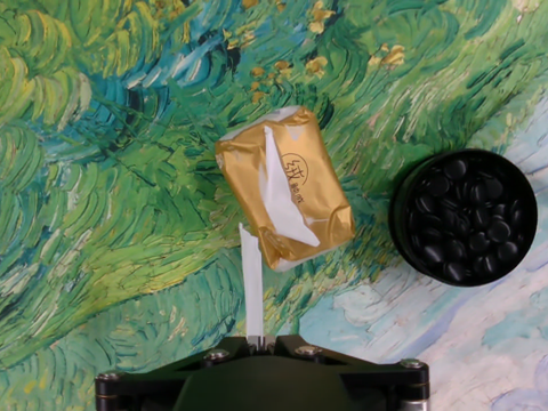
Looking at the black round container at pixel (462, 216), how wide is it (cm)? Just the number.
13.4
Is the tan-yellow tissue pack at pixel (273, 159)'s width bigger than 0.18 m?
No.
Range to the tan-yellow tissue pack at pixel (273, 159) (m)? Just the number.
0.443
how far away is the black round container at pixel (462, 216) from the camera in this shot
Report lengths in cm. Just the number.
48.1
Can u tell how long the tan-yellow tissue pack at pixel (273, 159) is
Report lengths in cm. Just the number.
13.1
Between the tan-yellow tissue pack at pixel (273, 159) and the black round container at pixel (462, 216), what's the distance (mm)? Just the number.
187
